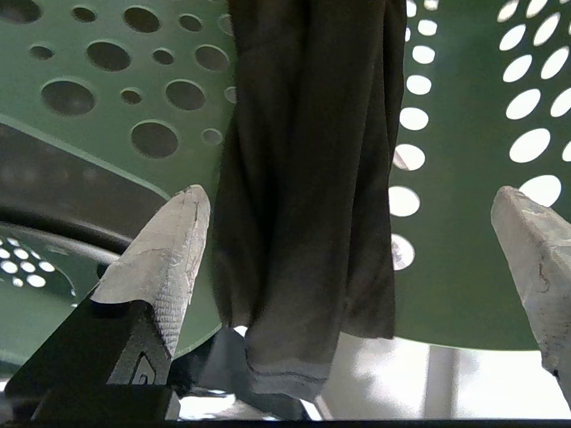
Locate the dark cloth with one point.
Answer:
(307, 178)

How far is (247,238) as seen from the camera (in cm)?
19.7

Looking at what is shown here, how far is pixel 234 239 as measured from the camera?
0.19 meters

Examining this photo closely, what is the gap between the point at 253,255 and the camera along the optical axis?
0.647ft

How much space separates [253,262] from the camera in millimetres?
197

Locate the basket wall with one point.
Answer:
[473,285]
